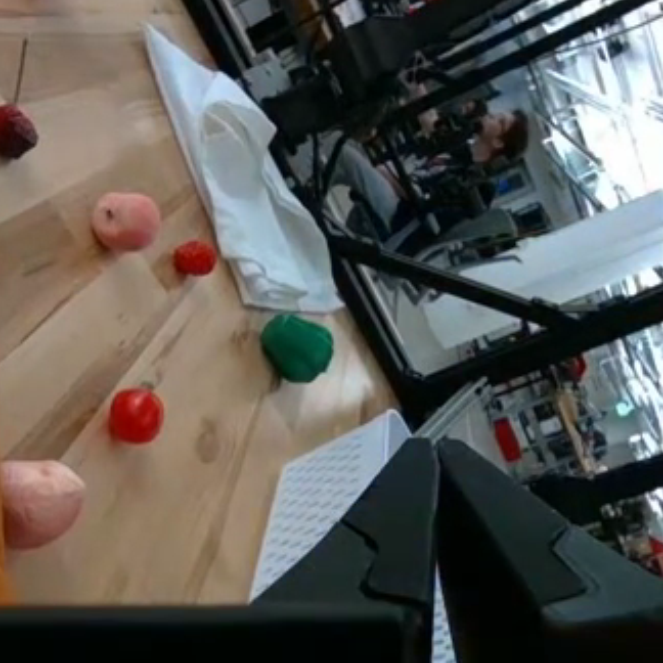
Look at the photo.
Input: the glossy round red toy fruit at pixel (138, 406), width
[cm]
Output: Roughly 2.3 cm.
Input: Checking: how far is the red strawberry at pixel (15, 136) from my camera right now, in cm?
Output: Depth: 29.1 cm.
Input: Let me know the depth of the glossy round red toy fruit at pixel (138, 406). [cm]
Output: That's 30.4 cm.
